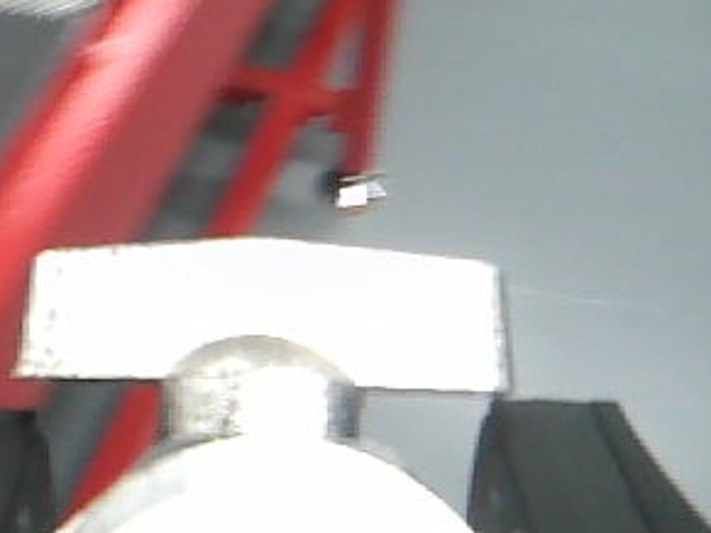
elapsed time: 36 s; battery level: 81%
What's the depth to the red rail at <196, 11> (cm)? 59.5cm
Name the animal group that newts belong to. Newts are amphibians.
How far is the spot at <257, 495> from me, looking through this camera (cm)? 10.1cm
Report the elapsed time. 36 s
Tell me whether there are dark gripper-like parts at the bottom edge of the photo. Yes, there are.
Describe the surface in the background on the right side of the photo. A plain, smooth grey surface.
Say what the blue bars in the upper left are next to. The bars there are red, not blue.
